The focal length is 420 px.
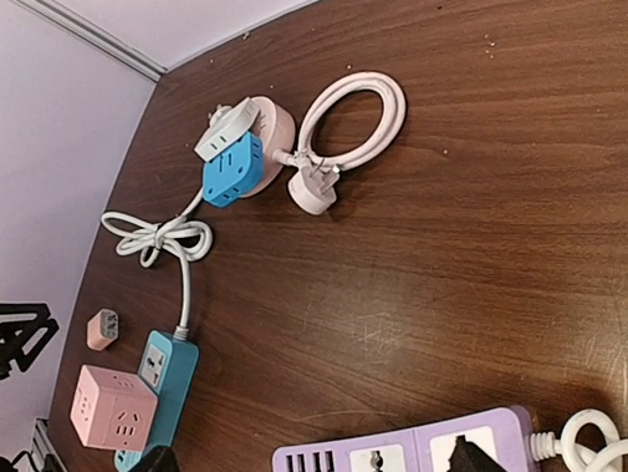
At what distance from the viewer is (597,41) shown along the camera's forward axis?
0.228m

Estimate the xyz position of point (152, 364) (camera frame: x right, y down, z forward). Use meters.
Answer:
(-0.155, 0.122, 0.371)

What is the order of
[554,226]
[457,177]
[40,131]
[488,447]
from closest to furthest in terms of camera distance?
[488,447] < [554,226] < [457,177] < [40,131]

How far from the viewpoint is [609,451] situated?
140mm

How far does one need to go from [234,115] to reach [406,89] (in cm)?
15.9

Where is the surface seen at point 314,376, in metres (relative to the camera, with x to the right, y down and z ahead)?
(0.000, 0.100, 0.290)

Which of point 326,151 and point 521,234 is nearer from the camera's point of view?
point 521,234

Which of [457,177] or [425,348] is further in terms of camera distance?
[457,177]

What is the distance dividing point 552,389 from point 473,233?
4.20 inches

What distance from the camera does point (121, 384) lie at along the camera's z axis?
33.3 cm

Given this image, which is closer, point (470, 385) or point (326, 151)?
point (470, 385)

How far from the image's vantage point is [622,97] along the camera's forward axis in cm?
20.8

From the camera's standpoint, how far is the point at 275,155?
1.227 feet

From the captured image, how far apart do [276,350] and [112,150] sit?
59.5 centimetres

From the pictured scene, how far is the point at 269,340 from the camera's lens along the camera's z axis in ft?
1.080

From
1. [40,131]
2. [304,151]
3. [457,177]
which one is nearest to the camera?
[457,177]

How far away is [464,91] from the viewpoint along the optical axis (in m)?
0.290

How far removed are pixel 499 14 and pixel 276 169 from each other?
24.0 cm

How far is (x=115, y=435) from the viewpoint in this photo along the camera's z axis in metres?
0.312

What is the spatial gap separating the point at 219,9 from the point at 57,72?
1.123ft

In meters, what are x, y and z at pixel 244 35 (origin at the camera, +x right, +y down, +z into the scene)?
(-0.101, -0.294, 0.567)

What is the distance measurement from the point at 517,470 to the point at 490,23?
0.315 meters

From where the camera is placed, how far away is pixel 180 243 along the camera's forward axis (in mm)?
462
